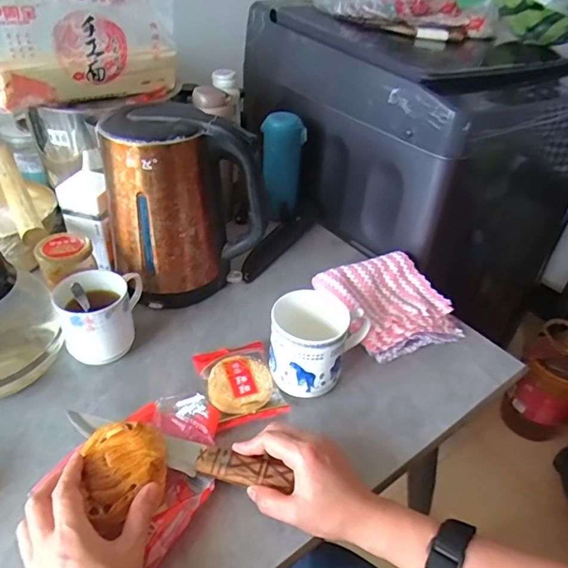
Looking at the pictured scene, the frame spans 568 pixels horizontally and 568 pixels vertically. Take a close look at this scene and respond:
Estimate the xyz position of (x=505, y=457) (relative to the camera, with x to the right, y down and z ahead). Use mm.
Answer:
(561, 441, 1189)

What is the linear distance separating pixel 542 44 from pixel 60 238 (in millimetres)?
795

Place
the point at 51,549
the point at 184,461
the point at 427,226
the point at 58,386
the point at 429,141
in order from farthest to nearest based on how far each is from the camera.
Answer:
the point at 427,226
the point at 429,141
the point at 58,386
the point at 184,461
the point at 51,549

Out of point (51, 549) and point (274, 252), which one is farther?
point (274, 252)

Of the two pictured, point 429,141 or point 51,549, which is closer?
point 51,549

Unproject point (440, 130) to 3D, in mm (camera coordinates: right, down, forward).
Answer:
(205, -201, 614)

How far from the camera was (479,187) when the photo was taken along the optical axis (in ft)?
4.25

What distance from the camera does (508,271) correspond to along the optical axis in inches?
57.28

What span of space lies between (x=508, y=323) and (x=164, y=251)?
1.35 meters

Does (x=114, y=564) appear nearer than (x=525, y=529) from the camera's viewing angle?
Yes

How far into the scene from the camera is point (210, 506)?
0.43m

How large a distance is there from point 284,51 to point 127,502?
0.74 metres

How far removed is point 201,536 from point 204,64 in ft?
3.15

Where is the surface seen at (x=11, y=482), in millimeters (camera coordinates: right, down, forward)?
(-259, 188, 444)

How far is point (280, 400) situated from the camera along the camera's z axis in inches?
20.79

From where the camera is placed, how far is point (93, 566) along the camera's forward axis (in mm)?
337

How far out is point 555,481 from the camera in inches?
44.46

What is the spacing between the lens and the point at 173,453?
0.46m

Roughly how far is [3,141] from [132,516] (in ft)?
2.19

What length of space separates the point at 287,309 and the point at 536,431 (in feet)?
3.27

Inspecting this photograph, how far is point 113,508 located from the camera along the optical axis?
393 millimetres

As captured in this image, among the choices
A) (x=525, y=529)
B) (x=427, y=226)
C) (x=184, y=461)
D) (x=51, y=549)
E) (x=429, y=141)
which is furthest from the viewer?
(x=525, y=529)

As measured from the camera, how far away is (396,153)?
0.67 meters
